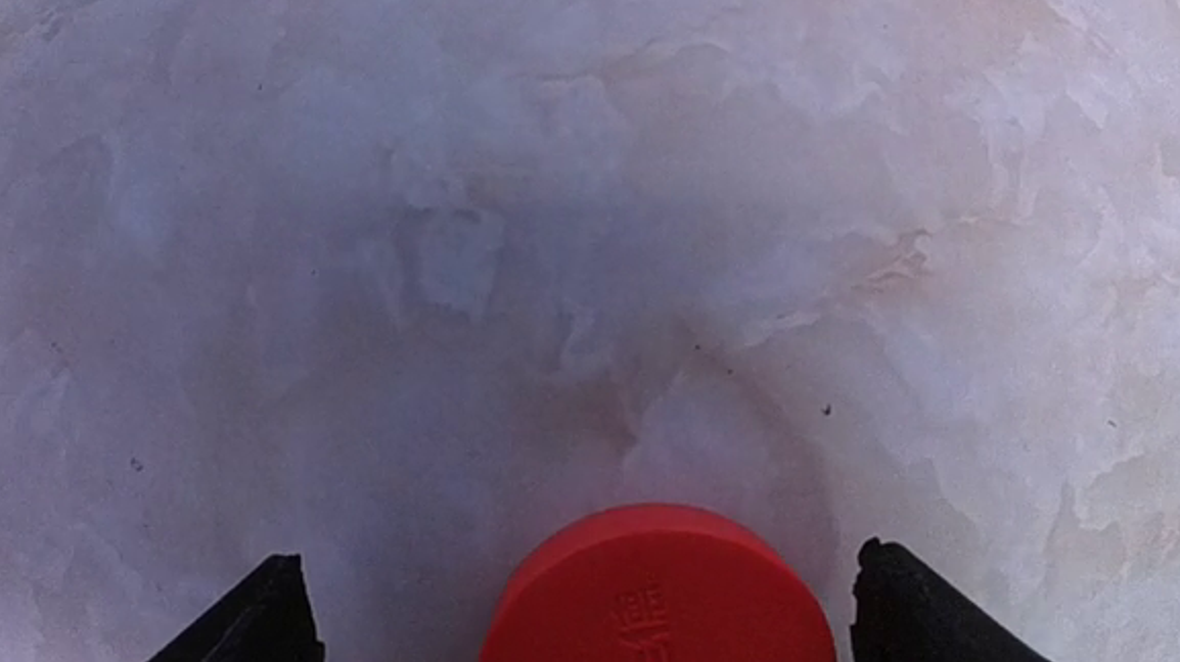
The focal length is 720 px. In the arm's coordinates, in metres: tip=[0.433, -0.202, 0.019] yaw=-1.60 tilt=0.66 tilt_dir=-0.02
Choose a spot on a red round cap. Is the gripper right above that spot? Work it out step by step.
Red round cap: pixel (651, 616)
Where the gripper would land: (584, 594)
Offset right in the image ≈ 0.009 m
Offset up in the image ≈ -0.002 m
Image right, in the arm's axes = (cos(yaw), sin(yaw)) = (cos(-1.60), sin(-1.60)) = (-0.029, -1.000)
Image up, in the arm's axes = (-sin(yaw), cos(yaw)) = (1.000, -0.029)
Move = offset right × image right + offset up × image up = 0.009 × (-0.029, -1.000) + (-0.002) × (1.000, -0.029) = (-0.002, -0.009) m
Target = tip + move = (0.433, -0.202) + (-0.002, -0.009) = (0.431, -0.211) m
Length of the move = √((-0.002)² + (-0.009)²) = 0.009 m
Lined up (within 0.02 m)? 0.009 < 0.02, so yes
